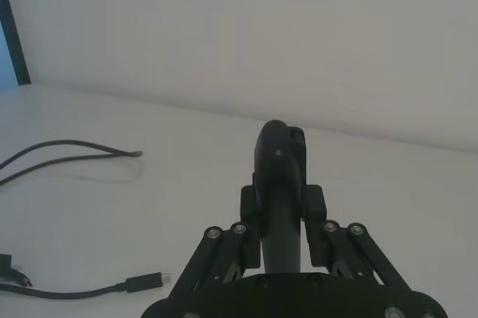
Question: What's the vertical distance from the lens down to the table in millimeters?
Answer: The camera is at 261 mm.

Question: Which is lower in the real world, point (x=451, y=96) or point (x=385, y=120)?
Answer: Point (x=385, y=120) is lower.

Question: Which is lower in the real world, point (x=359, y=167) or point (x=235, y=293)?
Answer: It's point (x=359, y=167).

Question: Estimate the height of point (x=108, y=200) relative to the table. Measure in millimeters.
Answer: Its height is 0 mm.

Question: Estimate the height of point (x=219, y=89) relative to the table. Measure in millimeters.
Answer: Its height is 36 mm.

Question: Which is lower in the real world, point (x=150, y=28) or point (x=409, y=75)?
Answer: It's point (x=409, y=75).

